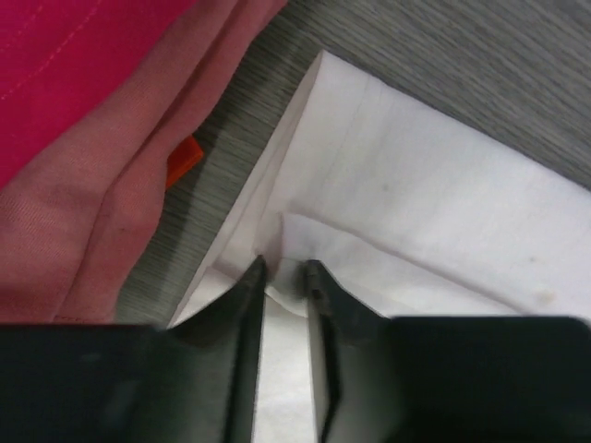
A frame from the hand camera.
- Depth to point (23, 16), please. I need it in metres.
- Roughly 0.069 metres
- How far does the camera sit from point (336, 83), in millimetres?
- Roughly 139 millimetres
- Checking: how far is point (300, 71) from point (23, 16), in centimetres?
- Roughly 9.2 centimetres
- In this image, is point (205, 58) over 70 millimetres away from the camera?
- Yes
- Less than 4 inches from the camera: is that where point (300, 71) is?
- No
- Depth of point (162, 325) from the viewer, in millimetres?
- Roughly 172 millimetres
